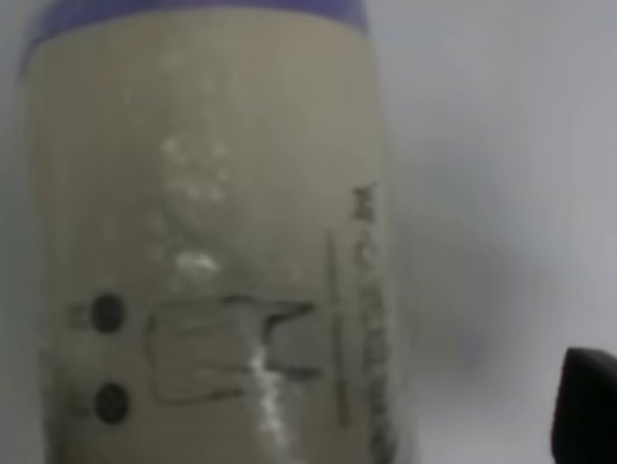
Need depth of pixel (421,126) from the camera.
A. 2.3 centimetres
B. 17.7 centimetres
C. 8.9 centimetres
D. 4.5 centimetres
B
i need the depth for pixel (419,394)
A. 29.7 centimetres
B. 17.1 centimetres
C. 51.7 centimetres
B
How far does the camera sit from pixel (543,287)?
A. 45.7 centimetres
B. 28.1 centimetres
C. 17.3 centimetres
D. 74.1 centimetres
C
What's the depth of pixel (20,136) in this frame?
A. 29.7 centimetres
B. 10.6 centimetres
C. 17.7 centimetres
C
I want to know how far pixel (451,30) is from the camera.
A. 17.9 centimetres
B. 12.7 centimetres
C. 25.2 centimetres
A
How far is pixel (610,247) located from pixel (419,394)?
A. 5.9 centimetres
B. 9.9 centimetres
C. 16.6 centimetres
A
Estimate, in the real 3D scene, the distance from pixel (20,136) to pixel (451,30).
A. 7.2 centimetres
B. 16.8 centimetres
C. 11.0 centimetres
C
